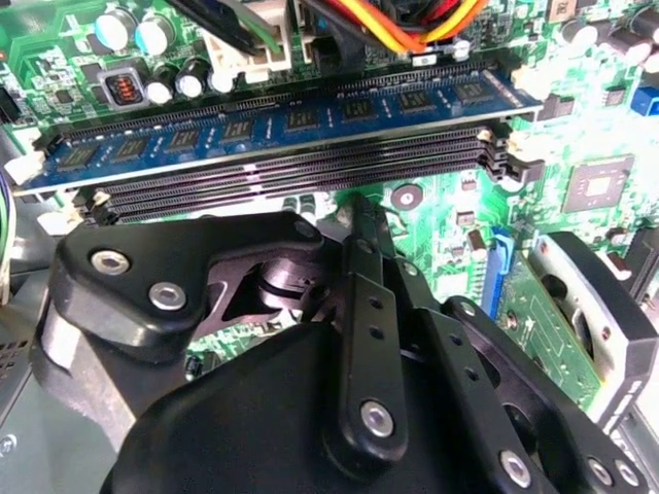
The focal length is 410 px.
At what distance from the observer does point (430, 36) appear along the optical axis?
0.08 metres

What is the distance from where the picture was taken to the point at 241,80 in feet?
0.38

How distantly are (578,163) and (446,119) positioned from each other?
0.253 ft

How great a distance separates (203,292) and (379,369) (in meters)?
0.04

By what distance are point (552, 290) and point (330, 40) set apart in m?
0.10

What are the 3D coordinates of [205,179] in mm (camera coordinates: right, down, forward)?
(-40, -21, 133)

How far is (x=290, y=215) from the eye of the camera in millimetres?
115

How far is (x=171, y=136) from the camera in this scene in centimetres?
11.1

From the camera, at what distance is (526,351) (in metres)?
0.15

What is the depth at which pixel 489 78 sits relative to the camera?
0.356ft

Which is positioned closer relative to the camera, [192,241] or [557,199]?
[192,241]

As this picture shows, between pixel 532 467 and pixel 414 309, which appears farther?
pixel 414 309

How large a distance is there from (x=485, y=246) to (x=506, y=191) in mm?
21

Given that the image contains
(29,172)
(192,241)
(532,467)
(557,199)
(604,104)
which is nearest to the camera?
(532,467)

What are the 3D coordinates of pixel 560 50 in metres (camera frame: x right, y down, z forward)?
(0.068, -0.057, 0.118)

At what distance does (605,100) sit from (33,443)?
0.21m

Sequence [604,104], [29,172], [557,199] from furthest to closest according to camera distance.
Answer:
[557,199]
[604,104]
[29,172]

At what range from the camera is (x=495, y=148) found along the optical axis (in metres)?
0.12

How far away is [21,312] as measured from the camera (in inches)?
5.93

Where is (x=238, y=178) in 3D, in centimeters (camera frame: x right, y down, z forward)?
(-2.9, -2.2, 13.3)

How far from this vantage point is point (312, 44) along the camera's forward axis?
0.10 m

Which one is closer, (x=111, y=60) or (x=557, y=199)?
(x=111, y=60)

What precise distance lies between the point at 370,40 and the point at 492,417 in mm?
73
